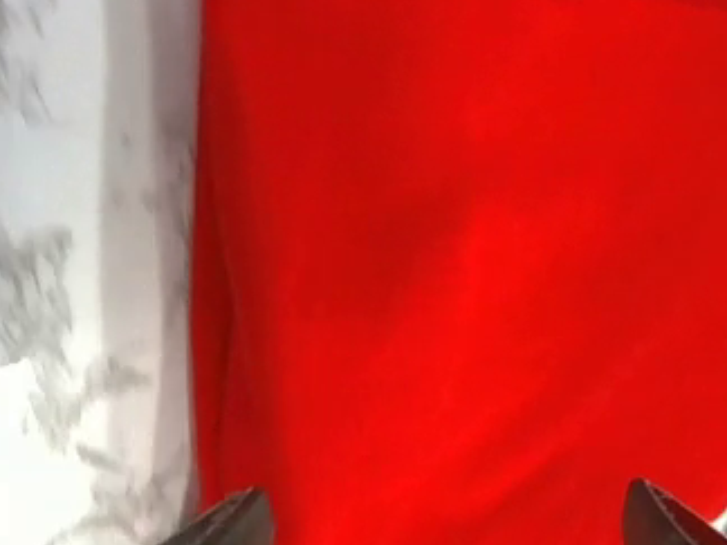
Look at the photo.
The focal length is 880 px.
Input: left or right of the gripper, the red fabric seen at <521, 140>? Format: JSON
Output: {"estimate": "right"}
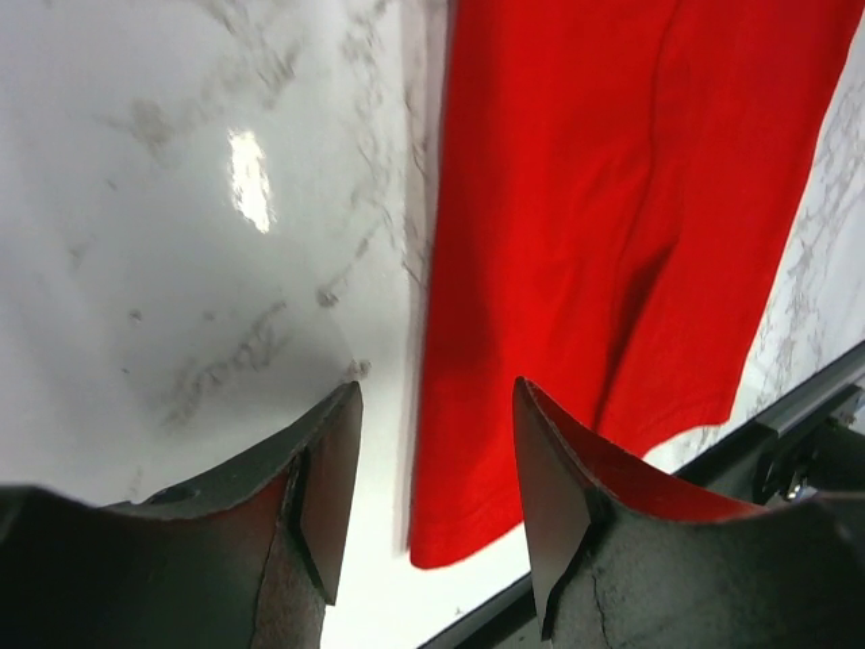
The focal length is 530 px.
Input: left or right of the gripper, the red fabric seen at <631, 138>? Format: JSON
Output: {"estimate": "right"}
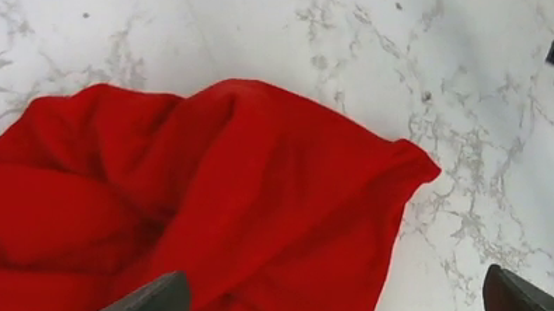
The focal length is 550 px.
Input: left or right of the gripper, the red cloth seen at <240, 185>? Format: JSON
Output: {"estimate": "left"}
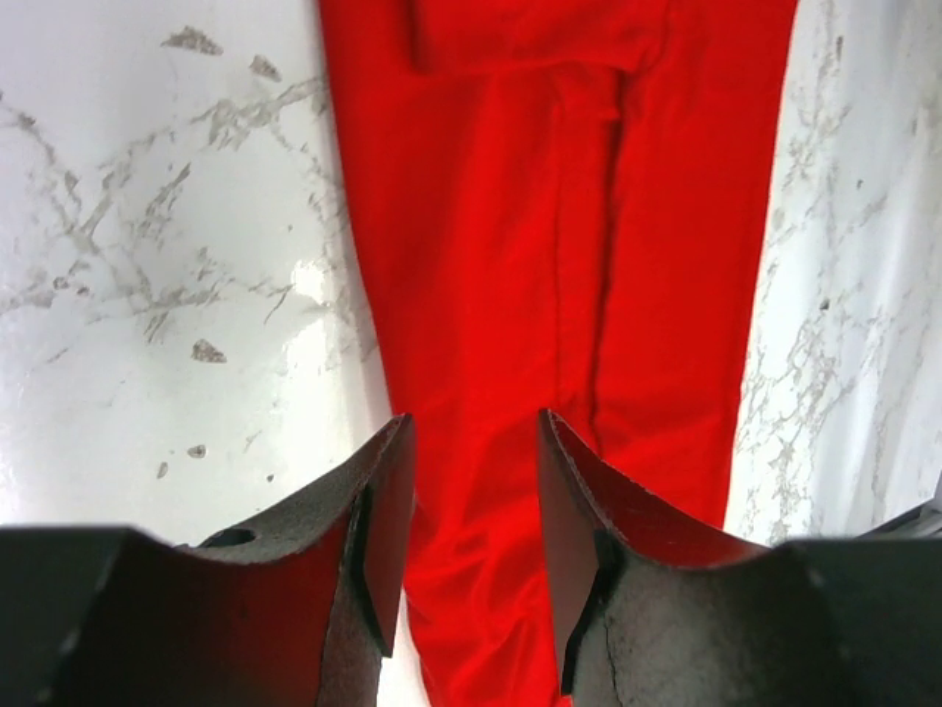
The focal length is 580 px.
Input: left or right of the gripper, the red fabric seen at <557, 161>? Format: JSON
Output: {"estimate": "right"}
